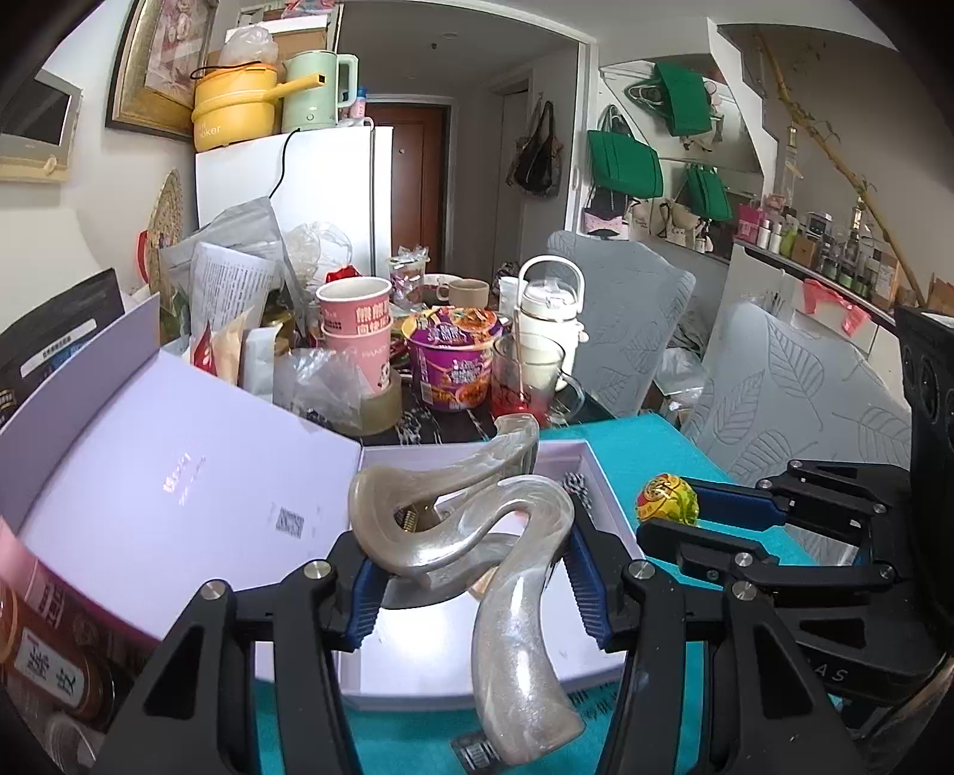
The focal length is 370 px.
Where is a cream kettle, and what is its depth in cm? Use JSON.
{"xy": [548, 305], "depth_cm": 47.0}
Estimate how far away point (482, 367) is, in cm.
47.2
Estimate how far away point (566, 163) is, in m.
1.618
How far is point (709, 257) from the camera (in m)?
1.630
